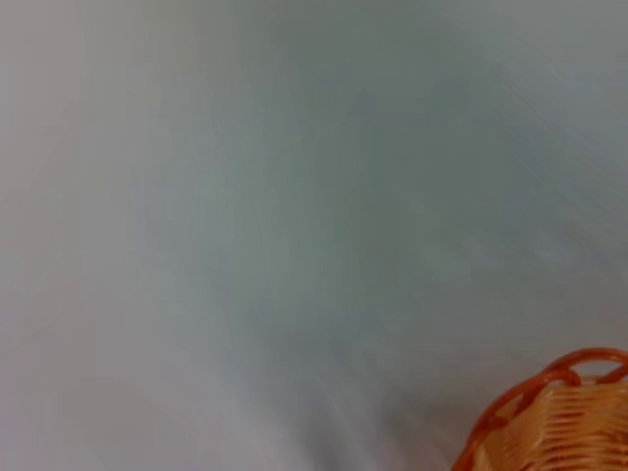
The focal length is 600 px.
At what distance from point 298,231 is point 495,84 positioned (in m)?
0.106

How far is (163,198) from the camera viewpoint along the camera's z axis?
22.6cm

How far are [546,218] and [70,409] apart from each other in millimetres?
189

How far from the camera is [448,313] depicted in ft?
0.734

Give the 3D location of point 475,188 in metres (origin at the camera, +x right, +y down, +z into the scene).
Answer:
(0.067, -0.020, 0.239)

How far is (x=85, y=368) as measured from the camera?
0.207m

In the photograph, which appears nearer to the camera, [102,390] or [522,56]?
[102,390]

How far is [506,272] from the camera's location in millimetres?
230

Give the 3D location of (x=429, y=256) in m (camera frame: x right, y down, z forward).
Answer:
(0.047, 0.007, 0.229)

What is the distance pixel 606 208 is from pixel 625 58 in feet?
0.239

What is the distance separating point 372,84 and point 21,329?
0.533ft

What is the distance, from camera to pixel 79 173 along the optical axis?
8.89 inches

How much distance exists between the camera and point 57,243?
0.217 metres

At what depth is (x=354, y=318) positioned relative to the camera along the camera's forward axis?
0.721ft

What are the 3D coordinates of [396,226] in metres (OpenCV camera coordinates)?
(0.035, -0.005, 0.231)

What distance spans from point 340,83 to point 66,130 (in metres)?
0.109

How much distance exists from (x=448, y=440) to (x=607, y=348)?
7.0 cm

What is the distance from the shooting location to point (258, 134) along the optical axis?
23.7 centimetres

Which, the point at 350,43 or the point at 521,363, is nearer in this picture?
the point at 521,363

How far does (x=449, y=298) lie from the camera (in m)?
0.225
